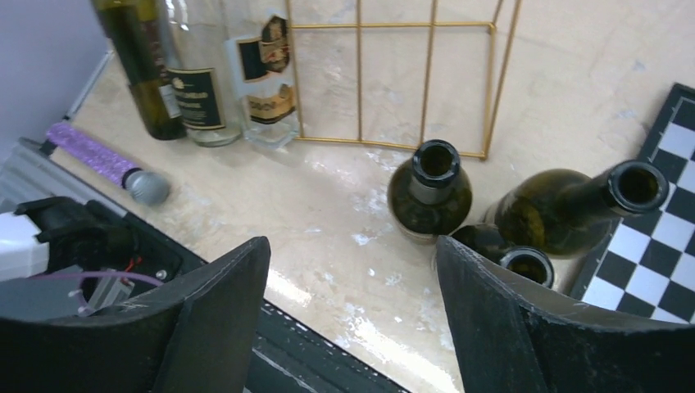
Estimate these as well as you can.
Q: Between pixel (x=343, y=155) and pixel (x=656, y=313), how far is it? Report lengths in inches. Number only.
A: 16.8
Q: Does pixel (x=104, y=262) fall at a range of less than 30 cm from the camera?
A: nope
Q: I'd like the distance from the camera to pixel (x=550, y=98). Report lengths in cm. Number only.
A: 48.3
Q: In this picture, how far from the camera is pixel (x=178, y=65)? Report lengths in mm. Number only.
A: 434
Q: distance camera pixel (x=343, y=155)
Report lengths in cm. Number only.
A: 52.1
